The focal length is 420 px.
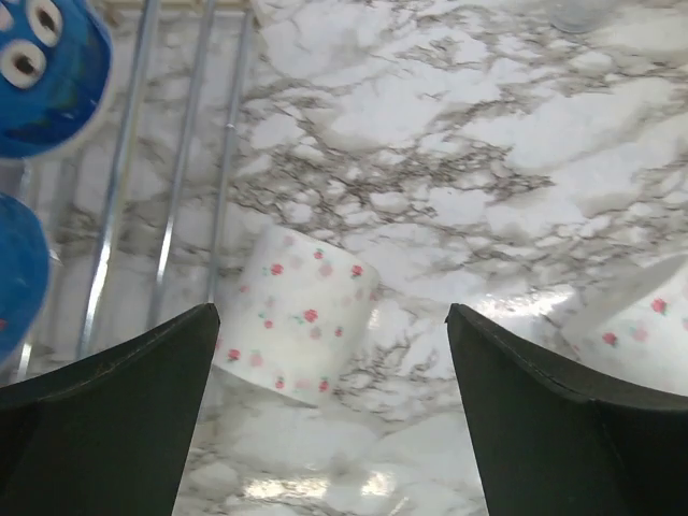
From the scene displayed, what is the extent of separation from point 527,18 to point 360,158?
0.814 feet

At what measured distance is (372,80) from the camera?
1.506ft

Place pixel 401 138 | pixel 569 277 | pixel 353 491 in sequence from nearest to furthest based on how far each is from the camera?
pixel 353 491 → pixel 569 277 → pixel 401 138

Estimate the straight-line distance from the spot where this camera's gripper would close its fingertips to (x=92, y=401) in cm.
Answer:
8.2

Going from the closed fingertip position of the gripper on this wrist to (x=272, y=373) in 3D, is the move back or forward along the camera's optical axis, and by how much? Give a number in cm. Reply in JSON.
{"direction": "forward", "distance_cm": 14.8}

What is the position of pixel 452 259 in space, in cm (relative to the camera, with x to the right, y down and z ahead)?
(10.2, -0.3, 40.9)

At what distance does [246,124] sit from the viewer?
45.8 cm

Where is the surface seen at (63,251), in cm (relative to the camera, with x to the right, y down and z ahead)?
(-29.9, -1.3, 44.1)

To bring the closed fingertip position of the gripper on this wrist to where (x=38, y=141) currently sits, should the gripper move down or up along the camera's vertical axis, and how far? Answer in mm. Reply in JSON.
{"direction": "up", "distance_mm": 85}

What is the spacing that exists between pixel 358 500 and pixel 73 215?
409mm

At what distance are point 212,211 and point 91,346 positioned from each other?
18.0 centimetres

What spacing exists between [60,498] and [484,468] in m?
0.10

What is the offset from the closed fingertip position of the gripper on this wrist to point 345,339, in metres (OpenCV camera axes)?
(0.005, 0.040, 0.177)

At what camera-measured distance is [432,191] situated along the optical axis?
1.397ft

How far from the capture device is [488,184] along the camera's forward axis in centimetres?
42.4

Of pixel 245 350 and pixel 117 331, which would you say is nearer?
pixel 245 350

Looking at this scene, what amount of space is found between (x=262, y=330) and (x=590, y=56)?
0.45 m

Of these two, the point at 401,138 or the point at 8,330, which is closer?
the point at 8,330

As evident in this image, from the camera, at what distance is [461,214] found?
419 millimetres

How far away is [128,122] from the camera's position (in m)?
0.47

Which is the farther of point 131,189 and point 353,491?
point 131,189

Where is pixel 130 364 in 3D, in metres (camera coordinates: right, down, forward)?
(-0.048, 0.023, 0.093)

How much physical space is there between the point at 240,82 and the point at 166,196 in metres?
0.15

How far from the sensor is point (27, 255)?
0.728 ft

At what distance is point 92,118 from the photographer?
0.24 meters

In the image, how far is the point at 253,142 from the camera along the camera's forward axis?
45.3 centimetres

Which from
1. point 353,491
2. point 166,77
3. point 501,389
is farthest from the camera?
point 166,77
